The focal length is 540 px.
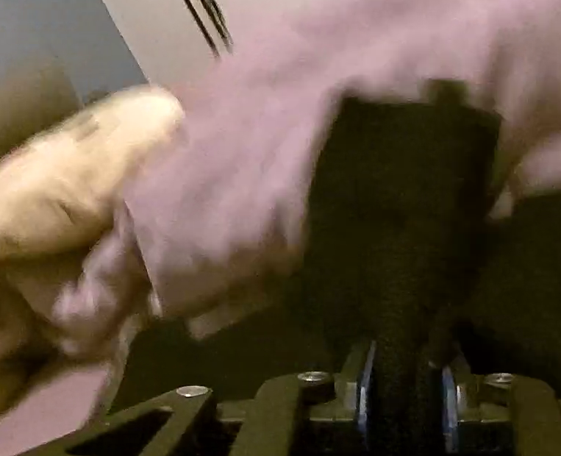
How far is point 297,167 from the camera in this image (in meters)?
0.454

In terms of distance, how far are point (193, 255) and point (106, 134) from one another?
0.184 metres

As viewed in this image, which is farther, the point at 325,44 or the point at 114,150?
the point at 325,44

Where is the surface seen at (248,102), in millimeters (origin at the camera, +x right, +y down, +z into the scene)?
(-37, -133, 583)

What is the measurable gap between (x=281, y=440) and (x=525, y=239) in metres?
0.244

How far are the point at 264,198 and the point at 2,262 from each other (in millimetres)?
353

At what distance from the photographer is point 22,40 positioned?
190.1cm

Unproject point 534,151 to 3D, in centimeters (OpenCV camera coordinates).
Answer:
(19.4, -6.0, 39.2)

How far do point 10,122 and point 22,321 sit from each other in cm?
105.8

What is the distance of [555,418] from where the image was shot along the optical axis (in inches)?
2.87

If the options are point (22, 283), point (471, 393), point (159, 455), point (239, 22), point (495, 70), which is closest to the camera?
point (159, 455)

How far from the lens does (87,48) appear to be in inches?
85.35

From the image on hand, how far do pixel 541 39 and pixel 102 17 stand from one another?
7.512ft

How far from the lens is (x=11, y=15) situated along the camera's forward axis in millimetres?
1873

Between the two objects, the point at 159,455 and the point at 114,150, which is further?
the point at 114,150

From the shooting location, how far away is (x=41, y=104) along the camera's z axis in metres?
1.598

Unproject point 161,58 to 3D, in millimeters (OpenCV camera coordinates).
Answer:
(-551, -737, 2343)

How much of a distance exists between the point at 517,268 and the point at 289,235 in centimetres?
22.1

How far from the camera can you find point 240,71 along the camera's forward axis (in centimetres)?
76.9

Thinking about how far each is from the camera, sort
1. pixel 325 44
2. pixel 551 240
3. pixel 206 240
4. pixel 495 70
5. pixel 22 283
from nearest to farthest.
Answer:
pixel 551 240 < pixel 495 70 < pixel 206 240 < pixel 22 283 < pixel 325 44

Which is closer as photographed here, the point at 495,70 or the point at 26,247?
the point at 495,70

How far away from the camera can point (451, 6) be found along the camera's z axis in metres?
0.439

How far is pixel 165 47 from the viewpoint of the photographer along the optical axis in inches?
90.62
